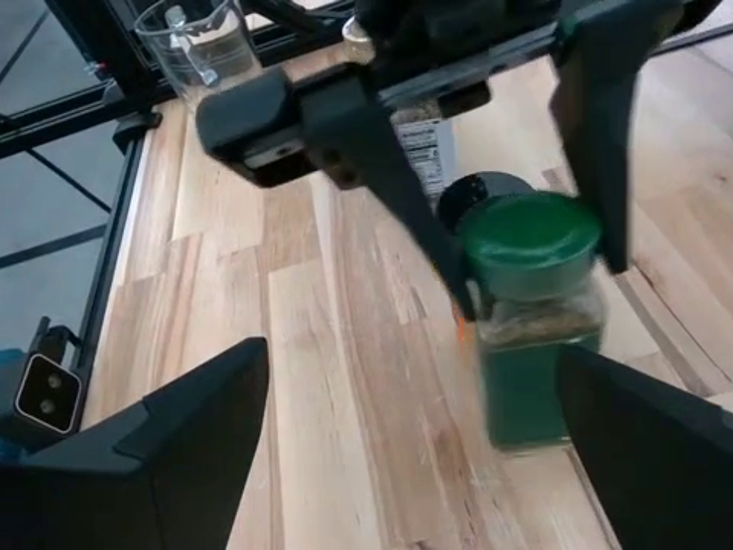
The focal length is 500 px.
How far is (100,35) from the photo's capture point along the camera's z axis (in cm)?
56.0

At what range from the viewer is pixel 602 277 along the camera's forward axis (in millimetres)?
309

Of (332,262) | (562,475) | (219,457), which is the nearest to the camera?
(219,457)

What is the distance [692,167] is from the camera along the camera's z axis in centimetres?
34.6

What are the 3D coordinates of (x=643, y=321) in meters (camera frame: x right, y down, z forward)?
(0.159, 0.027, 0.282)

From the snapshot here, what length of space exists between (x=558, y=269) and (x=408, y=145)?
0.711 feet

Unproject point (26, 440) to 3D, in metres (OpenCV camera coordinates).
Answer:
(-0.212, 0.103, 0.305)

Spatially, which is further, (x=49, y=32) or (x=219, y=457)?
(x=49, y=32)

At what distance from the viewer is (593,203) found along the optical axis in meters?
0.161

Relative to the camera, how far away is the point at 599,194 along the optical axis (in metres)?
0.155

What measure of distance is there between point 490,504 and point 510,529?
0.014 meters

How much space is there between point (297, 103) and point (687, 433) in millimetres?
139

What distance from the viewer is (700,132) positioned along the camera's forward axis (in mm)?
366

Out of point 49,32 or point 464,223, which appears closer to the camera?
point 464,223

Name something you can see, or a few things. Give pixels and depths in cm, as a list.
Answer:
- green-lidded jar (535, 320): 16.1 cm

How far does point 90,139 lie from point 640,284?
235.2cm

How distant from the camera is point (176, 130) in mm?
567

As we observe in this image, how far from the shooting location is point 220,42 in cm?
46.5
